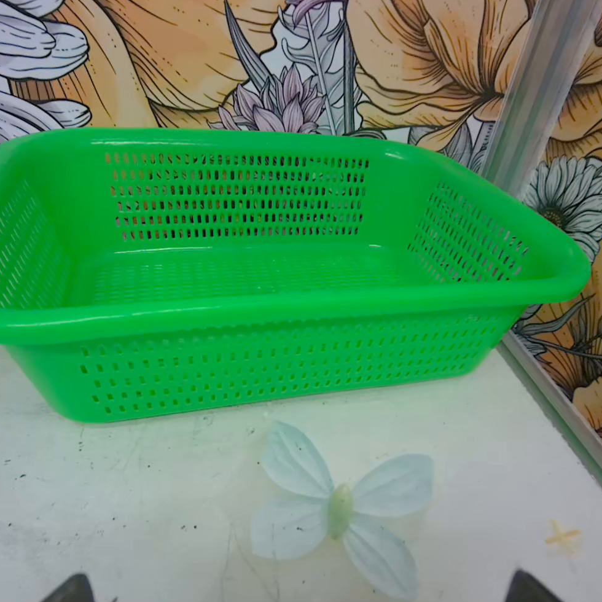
Along the approach axis only, how far from the fingertips to the printed white butterfly?
[A] 10 cm [B] 4 cm [C] 6 cm
Answer:
A
With respect to the gripper, is the printed white butterfly located on the left or on the right?
[A] right [B] left
Answer:
A
